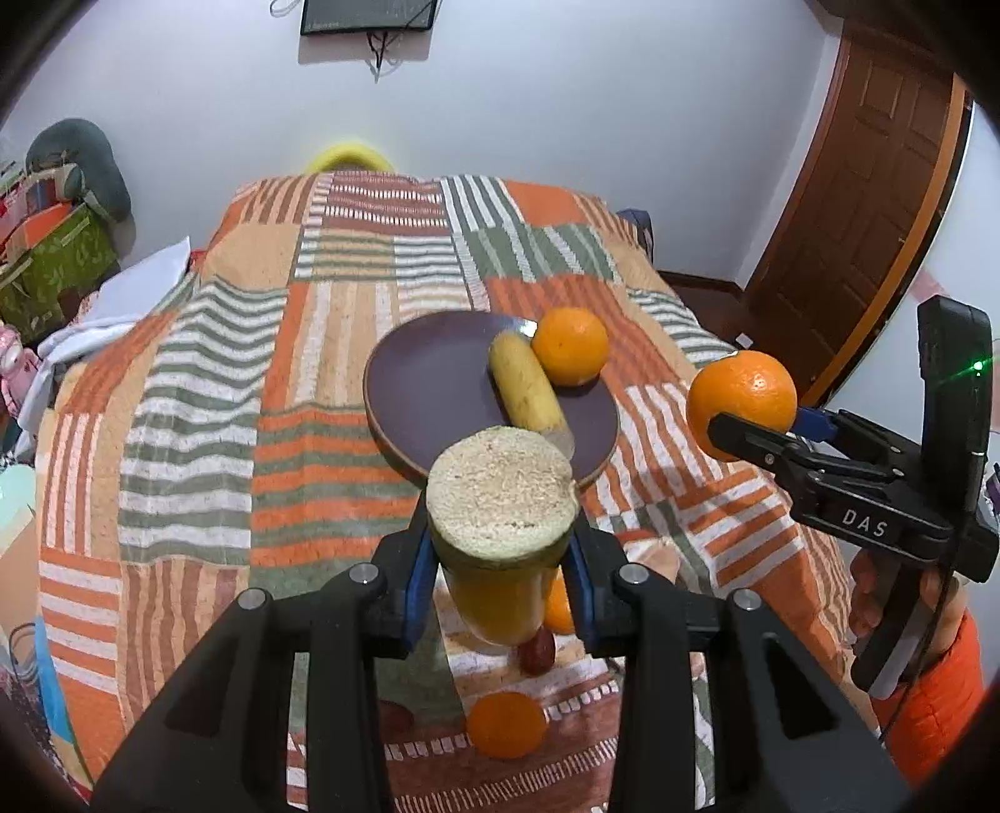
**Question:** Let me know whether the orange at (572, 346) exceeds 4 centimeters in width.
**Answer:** yes

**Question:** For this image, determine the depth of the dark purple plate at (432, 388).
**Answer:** about 28.3 centimeters

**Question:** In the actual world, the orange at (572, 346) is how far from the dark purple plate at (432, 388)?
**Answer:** about 11.2 centimeters

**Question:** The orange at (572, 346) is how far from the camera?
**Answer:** about 29.2 centimeters

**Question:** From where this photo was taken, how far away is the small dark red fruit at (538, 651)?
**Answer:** about 16.6 centimeters

